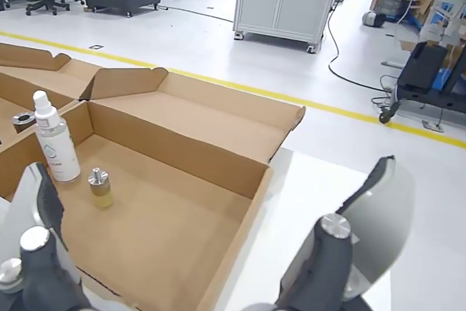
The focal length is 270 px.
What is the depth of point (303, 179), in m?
0.428
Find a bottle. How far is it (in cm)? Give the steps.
Position in the image: (52, 141)
Opposite edges: (39, 142), (69, 130)
Apparent span = √((69 − 39)² + (142 − 130)²) = 32 px
Physical span ≈ 4.0 cm
Distance from the camera = focal length × physical span / apparent span = 270 × 4.0 / 32 = 33.8 cm
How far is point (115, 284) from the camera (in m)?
0.289
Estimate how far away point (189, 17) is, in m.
3.992
